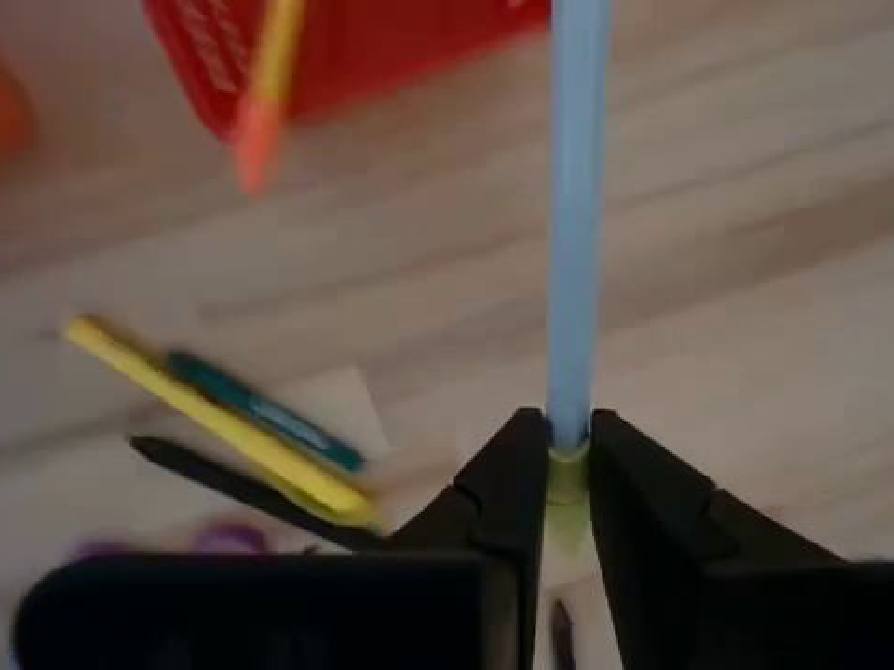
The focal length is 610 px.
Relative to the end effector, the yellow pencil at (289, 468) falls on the left.
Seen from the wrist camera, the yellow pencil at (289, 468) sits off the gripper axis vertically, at 75 millimeters down.
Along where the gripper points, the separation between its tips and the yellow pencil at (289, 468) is 113 millimeters.
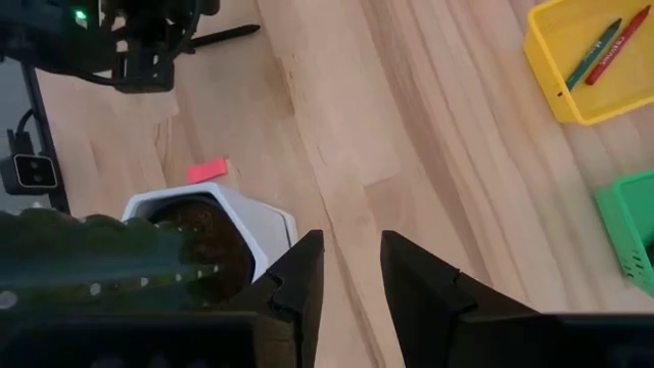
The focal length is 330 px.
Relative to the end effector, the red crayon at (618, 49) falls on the right.
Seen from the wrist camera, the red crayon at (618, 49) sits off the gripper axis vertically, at 68 millimeters up.
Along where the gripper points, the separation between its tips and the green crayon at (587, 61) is 250 millimeters.
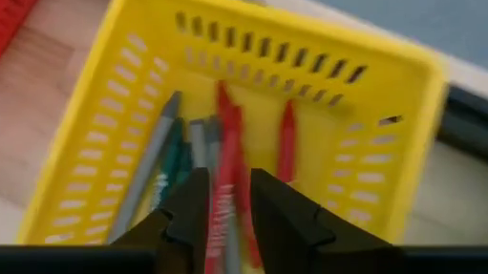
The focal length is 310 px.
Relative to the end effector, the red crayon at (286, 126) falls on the right.
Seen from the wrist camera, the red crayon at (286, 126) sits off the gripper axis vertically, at 4 millimeters up.
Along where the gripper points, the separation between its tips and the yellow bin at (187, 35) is 45 millimeters.
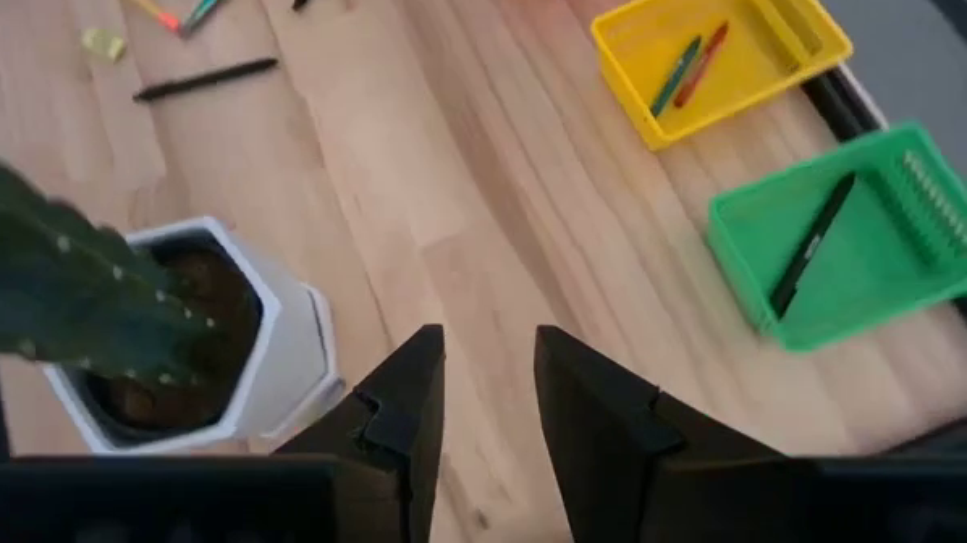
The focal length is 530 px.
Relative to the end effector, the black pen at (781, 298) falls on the right.
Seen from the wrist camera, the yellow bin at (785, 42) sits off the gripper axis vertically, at 69 millimeters up.
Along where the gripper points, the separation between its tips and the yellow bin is 352 millimeters.
